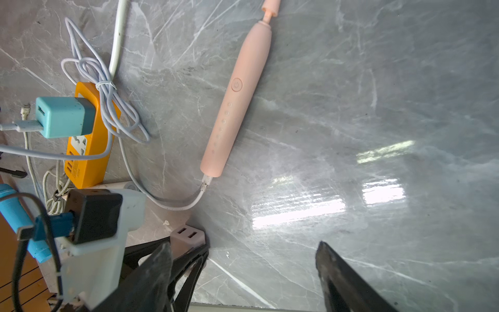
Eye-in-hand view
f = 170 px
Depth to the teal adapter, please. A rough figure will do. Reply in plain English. Looks like 8 inches.
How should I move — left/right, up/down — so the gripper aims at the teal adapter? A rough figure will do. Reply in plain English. Just 8 inches to the left and 1 inch up.
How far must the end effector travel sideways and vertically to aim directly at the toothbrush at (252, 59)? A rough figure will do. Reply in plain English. 0 inches to the right and 3 inches up in the end effector's frame.
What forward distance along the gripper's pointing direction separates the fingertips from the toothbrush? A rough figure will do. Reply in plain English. It's 4 inches.
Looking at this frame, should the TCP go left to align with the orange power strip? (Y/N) Y
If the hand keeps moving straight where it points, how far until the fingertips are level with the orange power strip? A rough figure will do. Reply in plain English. 6 inches or so.
